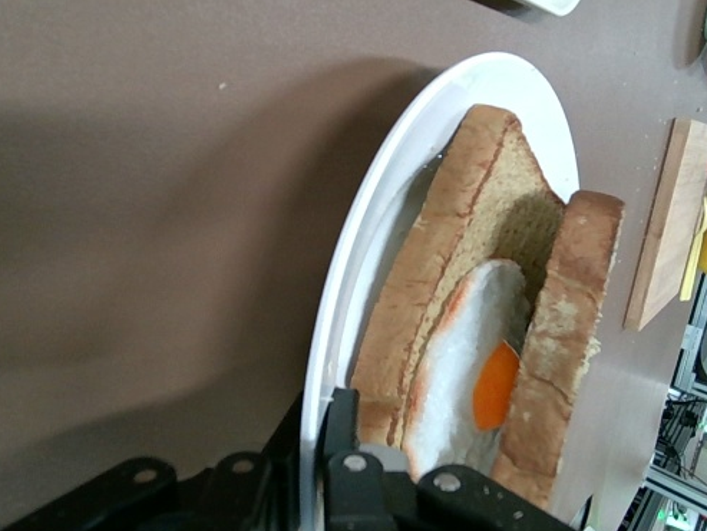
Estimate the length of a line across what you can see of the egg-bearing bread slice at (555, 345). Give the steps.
Physical size ≈ 2.1 cm
Endpoints: (525, 337), (593, 356)
Size in pixels = √((593 − 525)² + (356 − 337)²) = 71 px
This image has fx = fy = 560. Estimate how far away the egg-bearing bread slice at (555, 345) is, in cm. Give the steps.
Depth = focal length × physical size / size in pixels = 560 × 2.1 / 71 = 16.6 cm
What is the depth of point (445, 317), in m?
0.180
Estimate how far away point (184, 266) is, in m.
0.143
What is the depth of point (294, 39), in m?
0.155
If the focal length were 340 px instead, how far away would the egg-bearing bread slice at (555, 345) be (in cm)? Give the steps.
Depth = focal length × physical size / size in pixels = 340 × 2.1 / 71 = 10.1 cm
